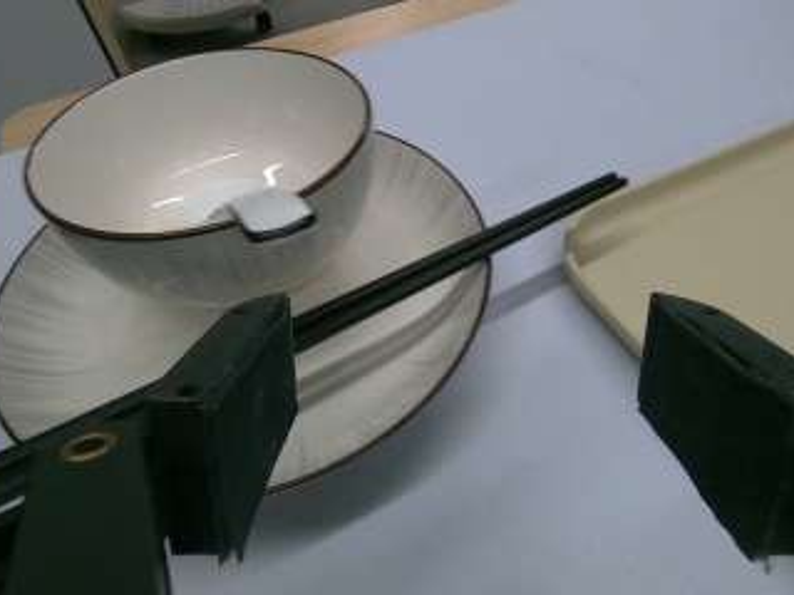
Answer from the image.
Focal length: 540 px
the bowl located at 197,167 broader than 2 inches
True or false? true
